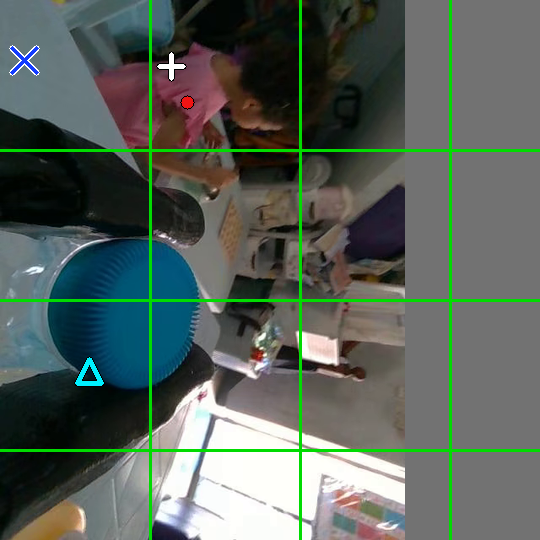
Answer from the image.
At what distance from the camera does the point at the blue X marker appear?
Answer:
Roughly 243 millimeters
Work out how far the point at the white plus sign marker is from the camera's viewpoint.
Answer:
Roughly 828 millimeters
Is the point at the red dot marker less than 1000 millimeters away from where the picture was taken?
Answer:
Yep
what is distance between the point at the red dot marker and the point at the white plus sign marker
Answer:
Roughly 130 millimeters
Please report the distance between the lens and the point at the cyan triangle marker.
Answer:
Roughly 63 millimeters
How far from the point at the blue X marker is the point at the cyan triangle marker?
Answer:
Roughly 268 millimeters
